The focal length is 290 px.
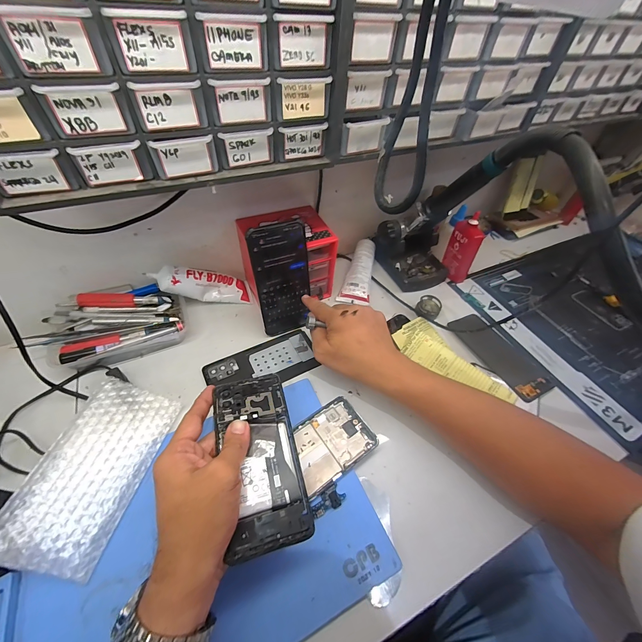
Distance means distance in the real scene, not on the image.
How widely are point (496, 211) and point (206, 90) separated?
0.666 m

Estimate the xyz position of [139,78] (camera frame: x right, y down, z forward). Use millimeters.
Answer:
(-130, -173, 209)

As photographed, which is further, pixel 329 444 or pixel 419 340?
pixel 419 340

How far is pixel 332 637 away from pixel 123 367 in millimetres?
375

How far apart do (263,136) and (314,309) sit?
8.06 inches

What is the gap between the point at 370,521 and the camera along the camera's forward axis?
300 mm

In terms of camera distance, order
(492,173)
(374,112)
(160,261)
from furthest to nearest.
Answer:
(160,261) > (492,173) > (374,112)

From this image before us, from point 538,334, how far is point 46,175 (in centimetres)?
63.6

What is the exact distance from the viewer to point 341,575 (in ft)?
0.896

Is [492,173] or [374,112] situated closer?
[374,112]

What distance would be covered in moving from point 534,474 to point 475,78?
414mm

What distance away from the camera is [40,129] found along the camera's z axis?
206 mm

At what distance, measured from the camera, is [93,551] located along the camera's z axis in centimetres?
26.5

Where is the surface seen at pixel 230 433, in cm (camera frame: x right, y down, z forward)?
(-8.6, 10.7, 28.0)

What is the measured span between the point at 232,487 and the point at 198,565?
50mm

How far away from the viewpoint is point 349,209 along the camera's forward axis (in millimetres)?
557

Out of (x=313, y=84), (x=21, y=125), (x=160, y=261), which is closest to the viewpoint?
(x=21, y=125)

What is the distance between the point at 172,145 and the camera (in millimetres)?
243

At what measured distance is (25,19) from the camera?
0.172 m

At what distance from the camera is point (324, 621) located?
25.3 centimetres

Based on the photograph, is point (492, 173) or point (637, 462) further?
point (637, 462)

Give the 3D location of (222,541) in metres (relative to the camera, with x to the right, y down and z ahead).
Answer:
(-0.072, 0.162, 0.216)

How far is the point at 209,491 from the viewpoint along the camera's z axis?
0.216 metres
